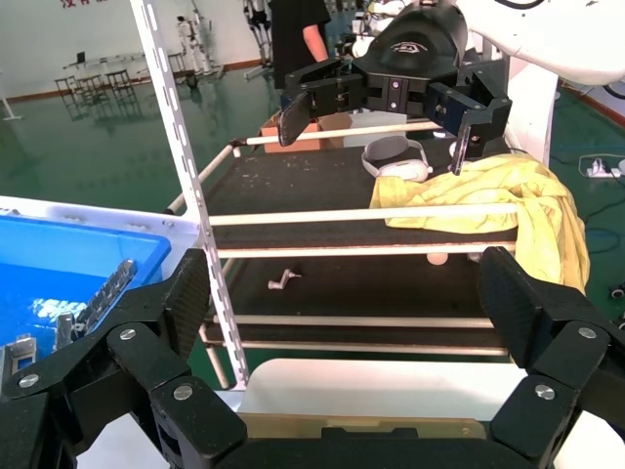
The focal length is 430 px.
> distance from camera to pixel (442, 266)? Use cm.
160.8
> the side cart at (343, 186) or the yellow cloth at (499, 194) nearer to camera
yellow cloth
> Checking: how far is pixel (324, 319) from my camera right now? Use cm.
133.6
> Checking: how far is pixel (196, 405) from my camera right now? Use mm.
82
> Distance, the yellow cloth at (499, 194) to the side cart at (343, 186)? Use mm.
508
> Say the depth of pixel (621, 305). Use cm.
185.6
